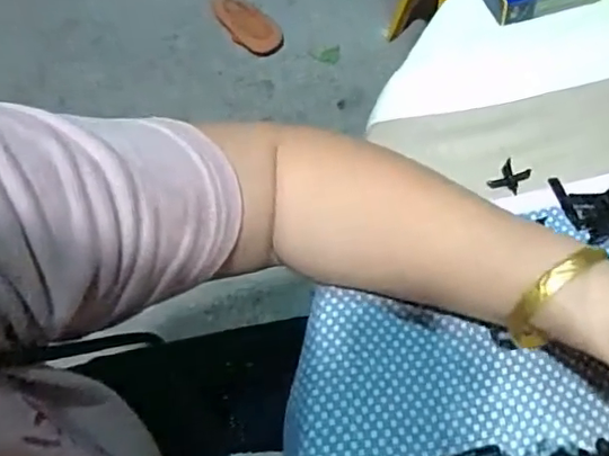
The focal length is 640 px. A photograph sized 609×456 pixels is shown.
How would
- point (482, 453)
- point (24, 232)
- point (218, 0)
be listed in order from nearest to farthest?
point (24, 232), point (482, 453), point (218, 0)

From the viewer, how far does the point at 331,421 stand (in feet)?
1.103

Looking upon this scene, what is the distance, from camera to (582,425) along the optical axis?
317 millimetres

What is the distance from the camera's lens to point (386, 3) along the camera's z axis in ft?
4.738

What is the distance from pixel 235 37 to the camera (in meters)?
1.593

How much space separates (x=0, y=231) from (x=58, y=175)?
32mm

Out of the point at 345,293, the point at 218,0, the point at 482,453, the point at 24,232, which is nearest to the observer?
the point at 24,232

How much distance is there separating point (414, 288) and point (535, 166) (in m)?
0.135

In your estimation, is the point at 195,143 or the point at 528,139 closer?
the point at 195,143

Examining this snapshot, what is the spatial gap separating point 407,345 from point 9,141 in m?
0.210

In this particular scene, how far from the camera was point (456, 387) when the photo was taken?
33.4 centimetres

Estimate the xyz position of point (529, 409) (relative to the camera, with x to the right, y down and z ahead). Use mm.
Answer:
(115, 92, 325)

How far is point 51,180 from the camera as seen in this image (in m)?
0.251

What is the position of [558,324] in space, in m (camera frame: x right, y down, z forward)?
(0.100, 0.038, 0.245)

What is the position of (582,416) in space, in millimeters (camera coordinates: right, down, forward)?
(141, 95, 319)

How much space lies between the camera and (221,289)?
88.4 centimetres

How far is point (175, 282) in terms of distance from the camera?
303mm

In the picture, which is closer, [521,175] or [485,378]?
[485,378]

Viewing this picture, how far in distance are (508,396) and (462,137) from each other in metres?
0.163

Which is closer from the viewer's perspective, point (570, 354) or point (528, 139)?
point (570, 354)

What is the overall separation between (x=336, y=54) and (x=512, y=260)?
1334 millimetres

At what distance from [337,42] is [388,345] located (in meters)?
1.284

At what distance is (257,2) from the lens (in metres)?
1.610
